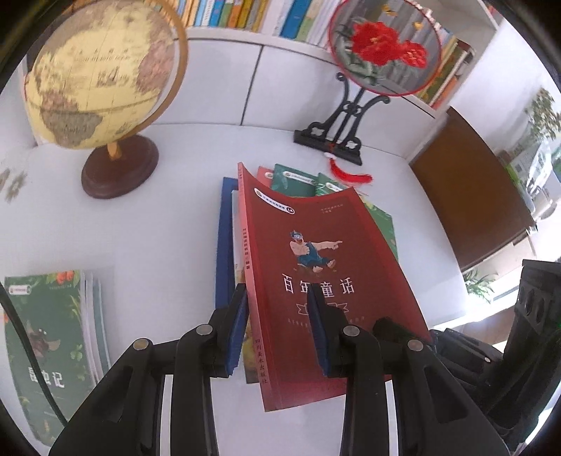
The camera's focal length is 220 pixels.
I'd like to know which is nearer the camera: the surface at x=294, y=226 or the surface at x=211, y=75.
surface at x=294, y=226
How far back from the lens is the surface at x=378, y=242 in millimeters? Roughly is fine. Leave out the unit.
195
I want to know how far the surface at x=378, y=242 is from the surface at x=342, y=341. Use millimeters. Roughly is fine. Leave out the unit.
144
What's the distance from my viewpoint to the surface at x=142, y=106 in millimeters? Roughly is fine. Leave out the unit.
161
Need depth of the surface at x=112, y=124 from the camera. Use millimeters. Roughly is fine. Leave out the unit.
142
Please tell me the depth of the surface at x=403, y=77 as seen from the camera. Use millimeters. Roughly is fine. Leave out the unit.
256
